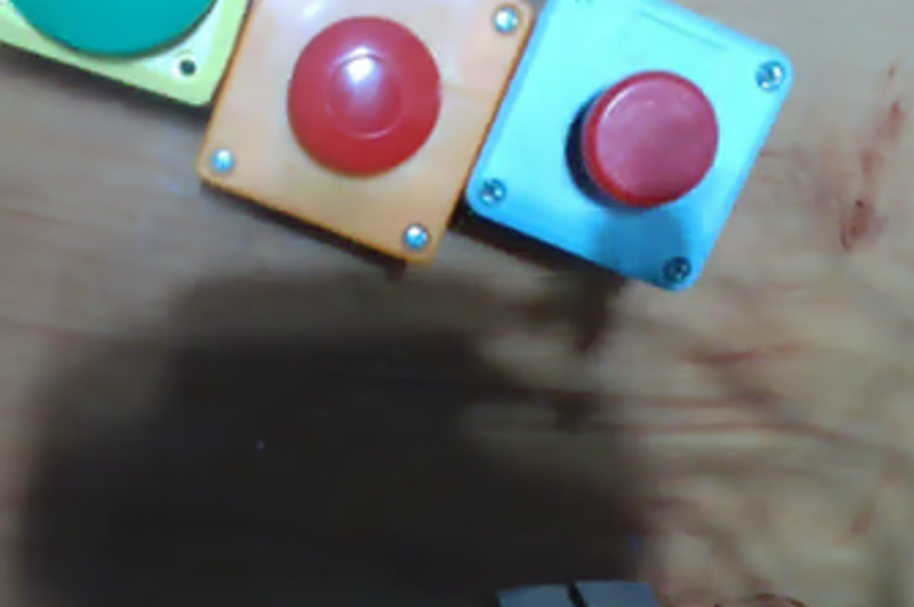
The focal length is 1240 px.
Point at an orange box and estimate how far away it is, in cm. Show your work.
Location: (381, 45)
Endpoints: (241, 39), (482, 136)
Apparent span = sqrt((482 - 241)^2 + (136 - 39)^2) = 260 px
True span ≈ 7.3 cm
Distance from the camera = focal length * true span / apparent span = 1240 * 7.3 / 260 = 34.8 cm
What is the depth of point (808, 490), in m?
0.433
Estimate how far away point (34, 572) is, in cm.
43.8
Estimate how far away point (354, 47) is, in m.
0.328
